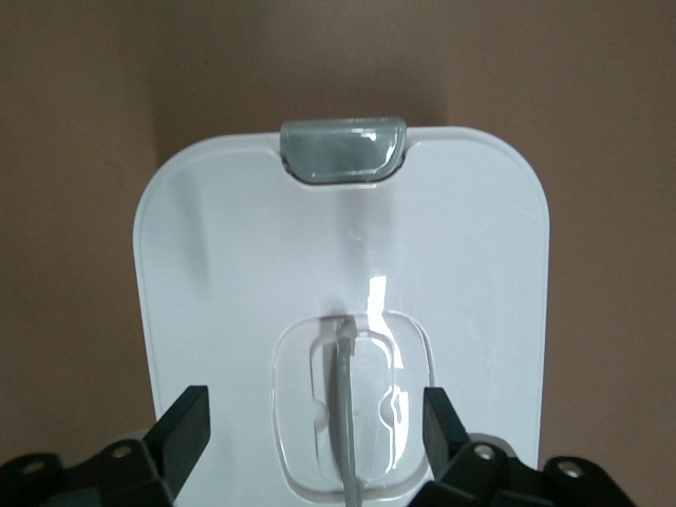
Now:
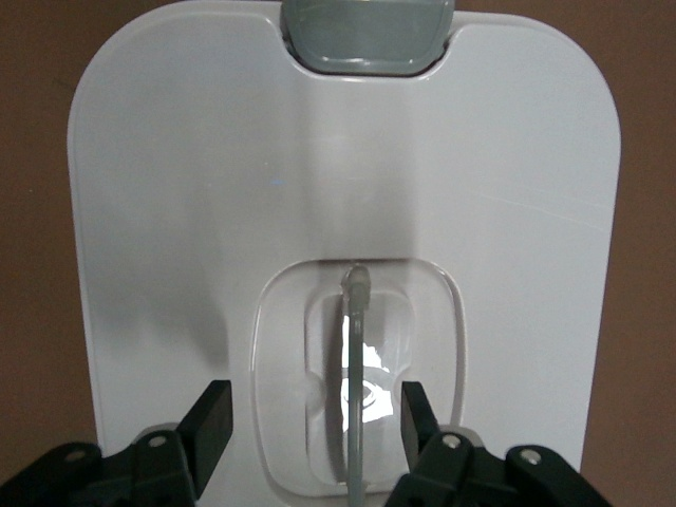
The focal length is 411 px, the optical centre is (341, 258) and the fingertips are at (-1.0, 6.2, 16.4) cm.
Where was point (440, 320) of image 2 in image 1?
[414, 357]
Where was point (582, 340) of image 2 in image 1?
[529, 367]
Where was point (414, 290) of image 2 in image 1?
[392, 337]
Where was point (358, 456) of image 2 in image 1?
[349, 461]
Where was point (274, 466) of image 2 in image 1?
[292, 469]
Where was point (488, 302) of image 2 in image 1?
[450, 342]
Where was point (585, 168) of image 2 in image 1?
[521, 235]
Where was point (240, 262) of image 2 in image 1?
[260, 320]
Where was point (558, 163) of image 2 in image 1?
[498, 233]
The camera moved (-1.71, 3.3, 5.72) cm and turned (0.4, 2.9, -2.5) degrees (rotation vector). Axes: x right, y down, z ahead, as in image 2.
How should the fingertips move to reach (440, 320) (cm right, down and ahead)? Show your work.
Same point in image 1: (414, 357)
Lens distortion: small
With the camera's turn undone = (414, 357) rotated by (-0.4, -2.9, 2.5) degrees = (388, 362)
Parallax in x = 388 - 440 = -52 px
Pixels from centre = 388 - 341 = 47 px
Depth = (focal length * move right - pixels from centre * move ahead) / parallax = (411 * (-1.71) - 47 * 5.72) / (-52) = (-702.81 - 268.84) / (-52) = -971.65 / (-52) = 18.7 cm
Right of the camera = (x - centre x) * depth / focal length = (440 - 341) * 18.7 / 411 = 4.5 cm
Down from the camera = (y - centre y) * depth / focal length = (320 - 258) * 18.7 / 411 = 2.8 cm
Offset = (right, down, depth) - fingertips = (4.5, 2.8, 18.7) - (-1.0, 6.2, 16.4) = (5.5, -3.4, 2.3) cm
If I closed now, would that point be between the fingertips? no
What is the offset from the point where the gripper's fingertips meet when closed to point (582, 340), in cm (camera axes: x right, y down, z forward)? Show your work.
Same point in image 1: (529, 367)
Lens distortion: small
With the camera's turn undone = (529, 367) rotated by (-0.4, -2.9, 2.5) degrees = (500, 375)
Parallax in x = 500 - 582 = -82 px
Pixels from centre = 500 - 341 = 159 px
Depth = (focal length * move right - pixels from centre * move ahead) / parallax = (411 * (-1.71) - 159 * 5.72) / (-82) = (-702.81 - 909.48) / (-82) = -1612.29 / (-82) = 19.7 cm
Right of the camera = (x - centre x) * depth / focal length = (582 - 341) * 19.7 / 411 = 11.6 cm
Down from the camera = (y - centre y) * depth / focal length = (340 - 258) * 19.7 / 411 = 3.9 cm
Offset = (right, down, depth) - fingertips = (11.6, 3.9, 19.7) - (-1.0, 6.2, 16.4) = (12.6, -2.3, 3.3) cm
If I closed now, would that point be between the fingertips? no
